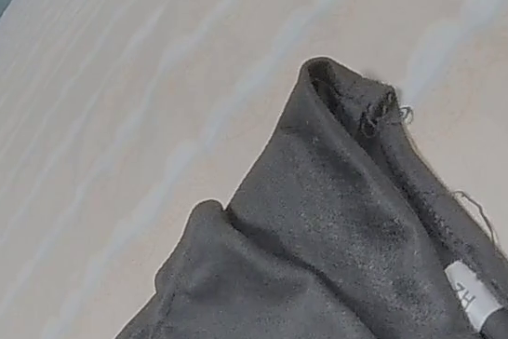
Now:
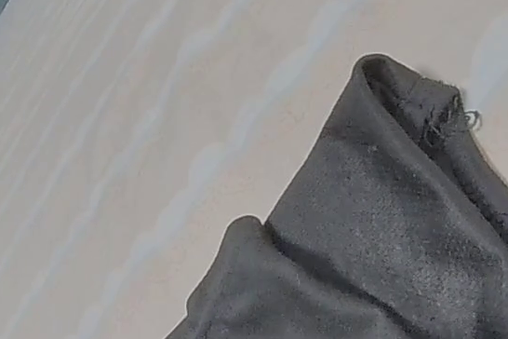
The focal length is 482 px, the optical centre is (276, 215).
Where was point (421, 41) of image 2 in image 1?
[367, 47]
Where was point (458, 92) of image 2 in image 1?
[393, 90]
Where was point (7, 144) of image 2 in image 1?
[0, 146]
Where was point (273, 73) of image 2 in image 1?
[241, 77]
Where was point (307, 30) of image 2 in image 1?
[273, 39]
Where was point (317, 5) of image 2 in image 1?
[283, 17]
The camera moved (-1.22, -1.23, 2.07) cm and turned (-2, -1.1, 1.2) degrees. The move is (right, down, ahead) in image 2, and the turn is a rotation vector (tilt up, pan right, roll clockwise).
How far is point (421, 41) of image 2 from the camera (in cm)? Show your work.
In image 1: (367, 47)
Lens distortion: too large to triangulate
Depth ≈ 15.5 cm
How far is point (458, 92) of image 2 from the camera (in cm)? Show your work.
In image 1: (393, 90)
Lens distortion: too large to triangulate
Depth ≈ 13.4 cm
